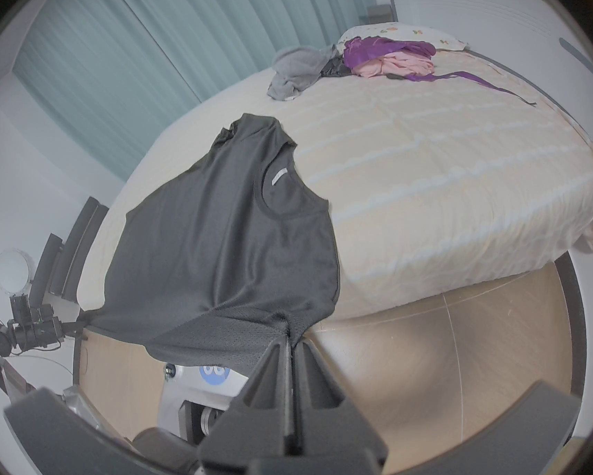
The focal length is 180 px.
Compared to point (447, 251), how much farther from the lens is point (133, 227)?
Around 0.24 metres
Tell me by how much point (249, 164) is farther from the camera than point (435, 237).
Around 0.14 metres
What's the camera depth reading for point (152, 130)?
Around 1.41 metres
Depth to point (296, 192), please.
Around 0.24 metres
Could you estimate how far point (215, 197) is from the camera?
Around 0.30 metres
